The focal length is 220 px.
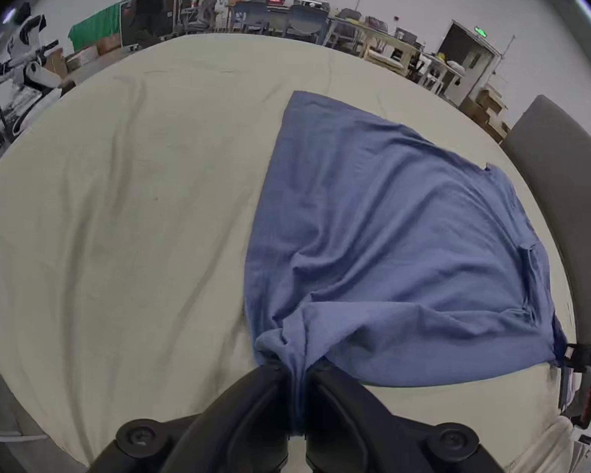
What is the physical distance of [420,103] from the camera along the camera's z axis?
0.580 m

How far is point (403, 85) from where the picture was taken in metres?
0.693

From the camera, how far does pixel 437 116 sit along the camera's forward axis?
1.857 ft

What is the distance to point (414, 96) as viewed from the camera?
62.0 cm

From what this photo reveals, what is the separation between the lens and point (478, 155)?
49.2 cm

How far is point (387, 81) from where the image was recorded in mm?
631

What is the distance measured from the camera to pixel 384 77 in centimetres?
66.6

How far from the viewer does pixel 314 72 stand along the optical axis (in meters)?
0.473

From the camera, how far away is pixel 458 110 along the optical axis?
894mm
